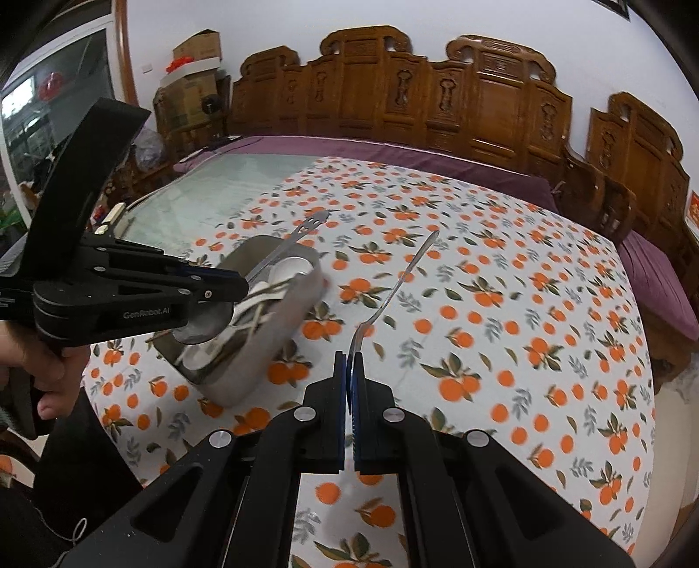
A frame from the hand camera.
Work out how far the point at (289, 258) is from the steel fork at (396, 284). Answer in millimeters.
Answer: 145
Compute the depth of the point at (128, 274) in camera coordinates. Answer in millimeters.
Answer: 102
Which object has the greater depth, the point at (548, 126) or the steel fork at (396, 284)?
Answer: point at (548, 126)
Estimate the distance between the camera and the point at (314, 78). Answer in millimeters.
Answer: 1167
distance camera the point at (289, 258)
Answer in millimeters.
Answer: 350
